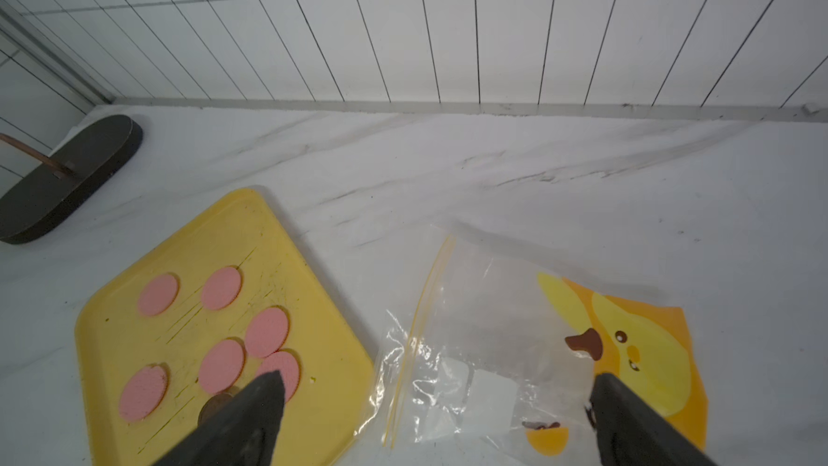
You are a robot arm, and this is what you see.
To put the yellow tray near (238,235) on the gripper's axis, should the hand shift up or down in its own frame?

down

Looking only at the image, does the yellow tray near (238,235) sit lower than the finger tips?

no

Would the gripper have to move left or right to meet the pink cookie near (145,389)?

left

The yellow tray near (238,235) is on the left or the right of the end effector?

left

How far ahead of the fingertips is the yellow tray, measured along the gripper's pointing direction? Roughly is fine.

about 253 millimetres

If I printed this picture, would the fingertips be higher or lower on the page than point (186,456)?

higher

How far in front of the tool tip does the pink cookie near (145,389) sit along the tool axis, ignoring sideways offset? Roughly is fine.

about 127 millimetres

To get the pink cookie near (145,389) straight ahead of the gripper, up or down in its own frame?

down

